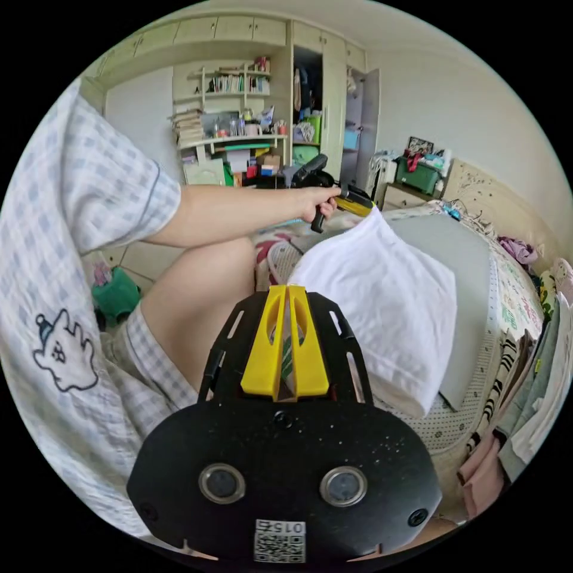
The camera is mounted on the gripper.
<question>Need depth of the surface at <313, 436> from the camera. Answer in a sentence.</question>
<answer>It's 3.9 cm away.</answer>
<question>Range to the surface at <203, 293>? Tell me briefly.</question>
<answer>28.4 cm.</answer>
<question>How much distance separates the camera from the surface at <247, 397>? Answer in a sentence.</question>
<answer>The camera is 5.8 cm from the surface at <247, 397>.</answer>
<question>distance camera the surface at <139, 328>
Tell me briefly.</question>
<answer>Around 22.0 cm.</answer>
